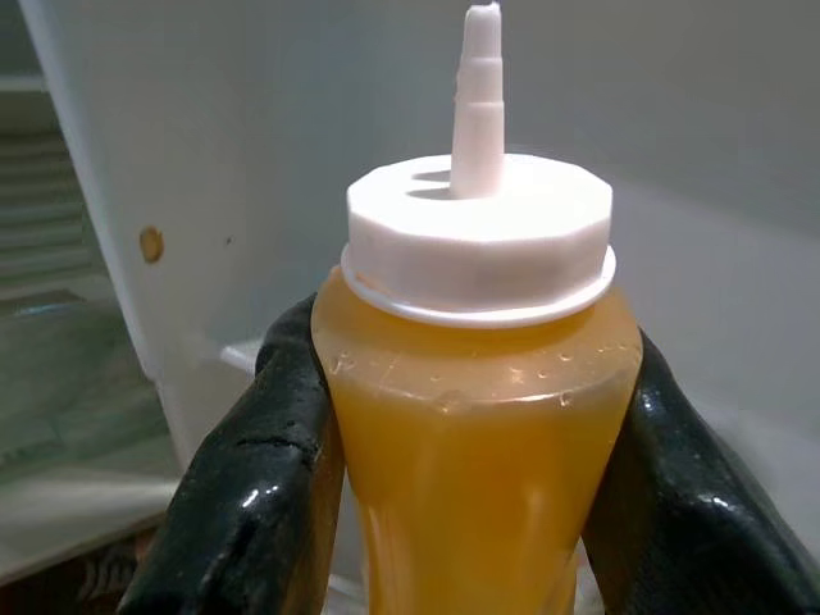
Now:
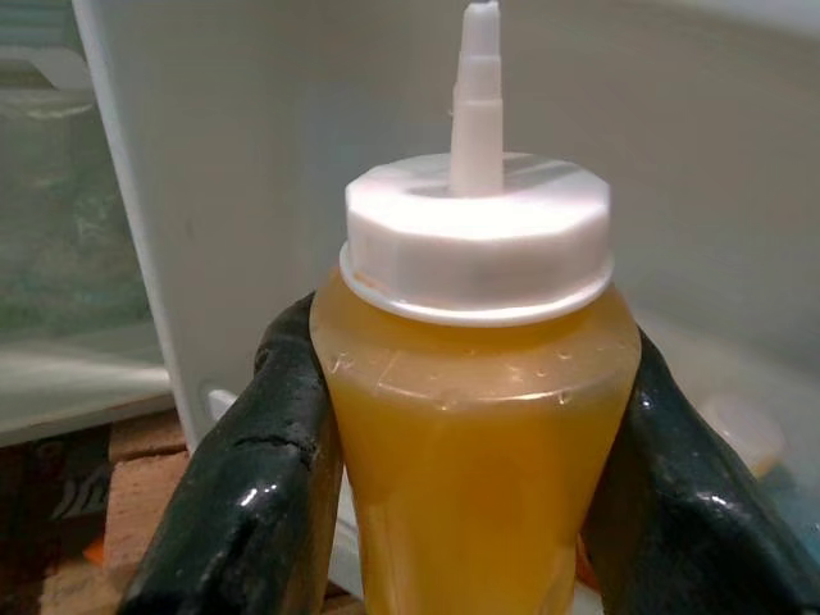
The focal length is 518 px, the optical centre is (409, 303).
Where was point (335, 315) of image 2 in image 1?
on the gripper
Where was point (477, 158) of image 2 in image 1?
moved
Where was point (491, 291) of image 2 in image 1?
moved
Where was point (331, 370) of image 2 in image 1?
on the gripper
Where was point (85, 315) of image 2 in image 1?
[103, 441]
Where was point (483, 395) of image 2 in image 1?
moved
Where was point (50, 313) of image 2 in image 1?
[75, 444]
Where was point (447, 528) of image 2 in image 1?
moved
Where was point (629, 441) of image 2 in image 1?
on the gripper
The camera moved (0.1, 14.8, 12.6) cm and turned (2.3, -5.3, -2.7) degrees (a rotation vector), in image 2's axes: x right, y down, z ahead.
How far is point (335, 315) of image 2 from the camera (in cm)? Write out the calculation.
In image 1: it moves with the camera, so can't triangulate
Estimated depth ≈ 6.8 cm
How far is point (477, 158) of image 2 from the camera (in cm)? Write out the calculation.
In image 1: it moved, so can't triangulate
Estimated depth ≈ 6.1 cm
